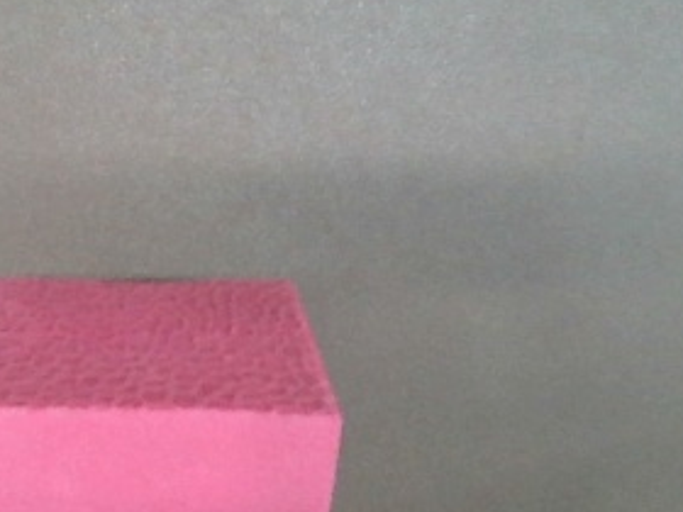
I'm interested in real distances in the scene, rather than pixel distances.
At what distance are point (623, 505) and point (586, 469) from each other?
17 millimetres

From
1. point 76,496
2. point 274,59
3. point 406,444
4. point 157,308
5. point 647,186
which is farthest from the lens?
point 647,186

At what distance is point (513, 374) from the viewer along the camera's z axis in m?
0.25

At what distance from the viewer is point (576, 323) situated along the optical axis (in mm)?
254

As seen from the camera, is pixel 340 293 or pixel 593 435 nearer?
pixel 340 293

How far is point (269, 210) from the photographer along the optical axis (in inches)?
8.33

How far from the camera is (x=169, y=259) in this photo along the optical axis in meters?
0.20

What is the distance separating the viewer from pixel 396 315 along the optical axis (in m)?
0.23

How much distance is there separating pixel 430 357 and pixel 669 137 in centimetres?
8.7

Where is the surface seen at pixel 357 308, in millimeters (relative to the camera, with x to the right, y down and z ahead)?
(3, 12, 225)

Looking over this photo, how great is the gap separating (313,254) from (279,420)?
0.09 metres

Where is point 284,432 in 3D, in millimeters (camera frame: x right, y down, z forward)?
(-8, 24, 128)

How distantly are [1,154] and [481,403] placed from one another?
5.21 inches

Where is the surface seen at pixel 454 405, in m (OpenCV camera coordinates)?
(0.027, 0.037, 0.241)

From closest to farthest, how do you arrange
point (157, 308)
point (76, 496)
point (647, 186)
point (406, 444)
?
point (76, 496)
point (157, 308)
point (406, 444)
point (647, 186)

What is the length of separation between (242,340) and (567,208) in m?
0.12

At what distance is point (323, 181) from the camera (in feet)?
0.71

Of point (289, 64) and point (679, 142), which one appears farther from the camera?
point (679, 142)

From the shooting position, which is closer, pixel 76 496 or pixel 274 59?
pixel 76 496

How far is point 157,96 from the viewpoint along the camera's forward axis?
7.73 inches

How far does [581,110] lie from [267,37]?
0.281ft

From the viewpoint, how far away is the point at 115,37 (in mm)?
191

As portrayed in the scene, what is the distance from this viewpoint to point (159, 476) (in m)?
0.13
